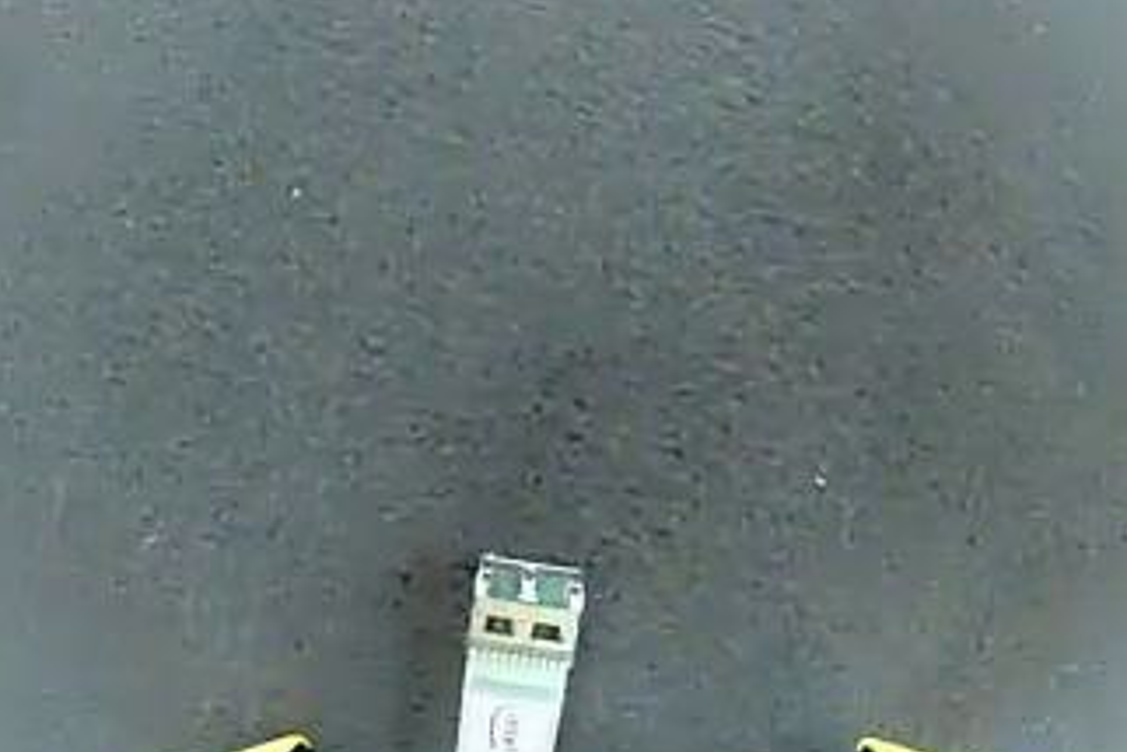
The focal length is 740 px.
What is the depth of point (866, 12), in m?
0.093
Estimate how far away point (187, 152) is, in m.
0.090
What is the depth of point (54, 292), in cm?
9.2
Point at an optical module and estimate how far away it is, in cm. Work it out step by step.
Location: (516, 732)
Edges: (460, 726), (557, 740)
Apparent size = √((557 - 460)² + (740 - 726)²) = 98 px
Actual size ≈ 1.3 cm
Distance from the camera = focal length × actual size / apparent size = 740 × 1.3 / 98 = 9.8 cm
